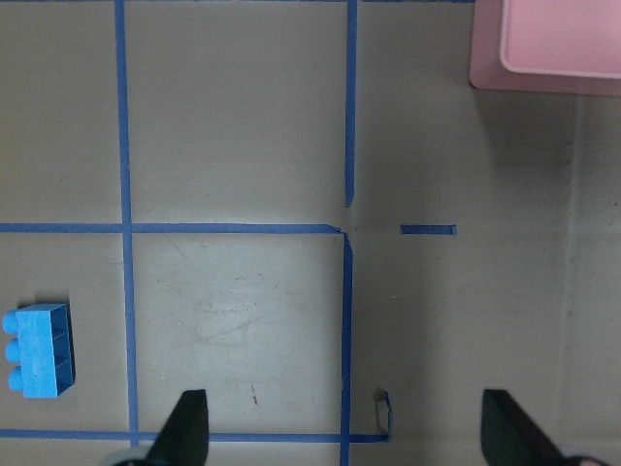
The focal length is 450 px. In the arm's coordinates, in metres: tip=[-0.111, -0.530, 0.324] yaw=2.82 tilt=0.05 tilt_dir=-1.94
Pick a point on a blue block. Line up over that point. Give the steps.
Blue block: pixel (44, 374)
Spot straight below the gripper: (326, 269)
Gap right in the picture ≈ -0.300 m
Gap up in the picture ≈ -0.100 m
Picture right, in the arm's axes = (cos(yaw), sin(yaw)) = (cos(2.82), sin(2.82)) = (-0.949, 0.316)
Picture up, in the arm's axes = (-sin(yaw), cos(yaw)) = (-0.316, -0.949)
Move = gap right × picture right + gap up × picture up = -0.300 × (-0.949, 0.316) + (-0.100) × (-0.316, -0.949) = (0.316, 0.000) m
Goal = tip + move = (-0.111, -0.530) + (0.316, 0.000) = (0.205, -0.530) m
Distance to move = √(0.316² + 0.000²) = 0.316 m
Lined up before moving (within 0.02 m)? 0.316 ≥ 0.02, so no
